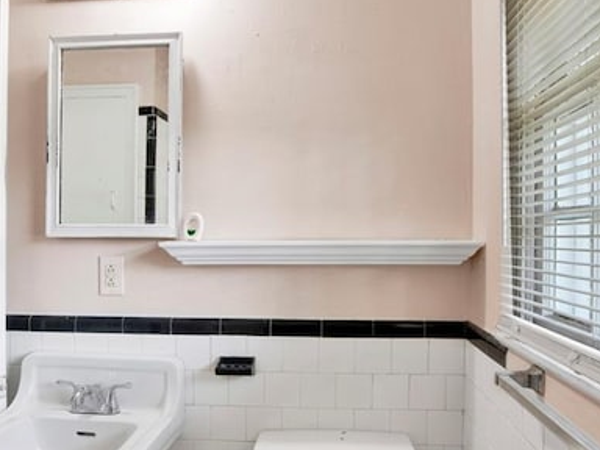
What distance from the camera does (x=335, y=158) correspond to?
150 cm

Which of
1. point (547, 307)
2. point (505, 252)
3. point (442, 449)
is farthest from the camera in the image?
point (442, 449)

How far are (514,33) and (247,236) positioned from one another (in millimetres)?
891

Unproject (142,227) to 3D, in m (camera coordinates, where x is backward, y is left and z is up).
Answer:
(-1.49, 0.50, -0.01)

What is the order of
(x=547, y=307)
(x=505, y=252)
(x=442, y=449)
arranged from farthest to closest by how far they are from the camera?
(x=442, y=449)
(x=505, y=252)
(x=547, y=307)

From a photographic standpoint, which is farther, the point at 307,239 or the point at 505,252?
the point at 307,239

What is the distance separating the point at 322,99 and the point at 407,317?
0.73 meters

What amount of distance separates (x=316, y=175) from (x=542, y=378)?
2.75 feet

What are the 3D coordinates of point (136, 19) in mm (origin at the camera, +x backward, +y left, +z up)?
(-1558, 530, 661)

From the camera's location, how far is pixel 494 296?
1.25 meters

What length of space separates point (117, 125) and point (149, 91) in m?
0.15

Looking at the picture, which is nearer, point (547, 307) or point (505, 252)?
point (547, 307)

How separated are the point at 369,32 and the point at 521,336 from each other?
1.00 metres

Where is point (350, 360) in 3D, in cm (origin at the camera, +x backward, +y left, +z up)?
(-146, -16, -42)

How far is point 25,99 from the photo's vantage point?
5.16 ft

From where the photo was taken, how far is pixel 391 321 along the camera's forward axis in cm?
147

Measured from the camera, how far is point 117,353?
4.91 ft

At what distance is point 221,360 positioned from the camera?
4.79ft

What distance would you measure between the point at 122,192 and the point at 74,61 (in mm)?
458

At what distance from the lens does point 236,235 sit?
1500mm

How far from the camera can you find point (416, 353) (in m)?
1.46

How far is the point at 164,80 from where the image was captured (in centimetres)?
151
